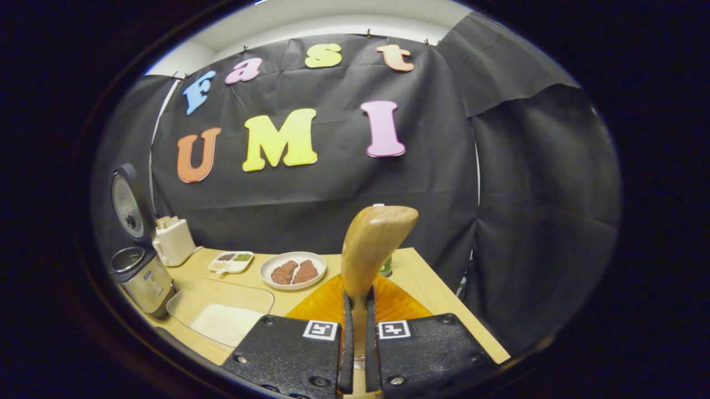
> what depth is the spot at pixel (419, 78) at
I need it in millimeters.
Roughly 642 mm.
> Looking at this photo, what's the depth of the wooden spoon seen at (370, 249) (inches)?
Roughly 3.5 in.
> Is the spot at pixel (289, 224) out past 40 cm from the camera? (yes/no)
Yes.
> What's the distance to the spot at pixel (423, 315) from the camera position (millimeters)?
Roughly 75 mm.
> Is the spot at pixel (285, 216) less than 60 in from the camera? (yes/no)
Yes.
